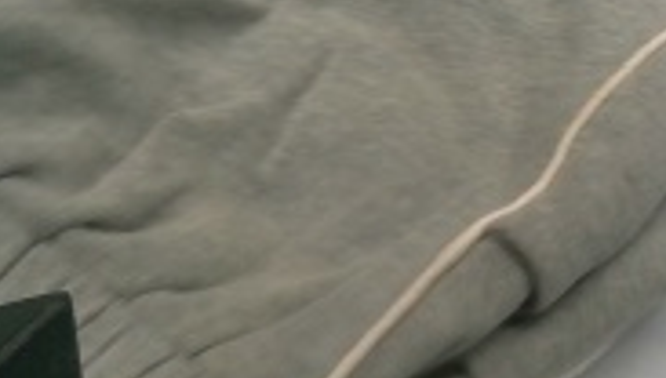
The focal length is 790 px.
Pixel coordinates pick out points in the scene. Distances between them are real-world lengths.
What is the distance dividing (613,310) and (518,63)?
0.072 metres

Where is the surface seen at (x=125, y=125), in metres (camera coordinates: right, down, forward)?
(-0.051, -0.015, 0.205)

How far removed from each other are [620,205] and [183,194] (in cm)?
10.2

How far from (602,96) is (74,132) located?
0.126 meters

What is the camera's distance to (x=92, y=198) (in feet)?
0.633

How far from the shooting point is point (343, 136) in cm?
19.9

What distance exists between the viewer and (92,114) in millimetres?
205

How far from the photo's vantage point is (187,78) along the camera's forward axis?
0.706 ft

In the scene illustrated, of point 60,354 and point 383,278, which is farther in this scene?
point 383,278

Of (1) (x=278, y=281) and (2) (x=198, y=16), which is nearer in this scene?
(1) (x=278, y=281)

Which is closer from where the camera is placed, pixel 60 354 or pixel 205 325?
pixel 60 354

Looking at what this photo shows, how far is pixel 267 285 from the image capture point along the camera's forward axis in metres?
0.174

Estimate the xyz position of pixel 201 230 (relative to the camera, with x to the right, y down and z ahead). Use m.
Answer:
(-0.030, 0.010, 0.189)

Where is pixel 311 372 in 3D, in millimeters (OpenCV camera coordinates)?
(-4, 34, 145)

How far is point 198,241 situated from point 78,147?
0.040 meters

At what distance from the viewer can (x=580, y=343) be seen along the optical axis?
6.34 inches

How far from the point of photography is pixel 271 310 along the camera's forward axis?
6.31 inches

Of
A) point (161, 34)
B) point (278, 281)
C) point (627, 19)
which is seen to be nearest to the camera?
point (278, 281)

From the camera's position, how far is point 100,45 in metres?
0.209

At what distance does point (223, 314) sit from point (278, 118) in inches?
2.45

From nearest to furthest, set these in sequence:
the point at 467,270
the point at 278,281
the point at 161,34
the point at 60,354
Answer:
the point at 60,354, the point at 467,270, the point at 278,281, the point at 161,34

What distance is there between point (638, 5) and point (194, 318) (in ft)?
0.440

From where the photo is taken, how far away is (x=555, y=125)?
0.181 meters
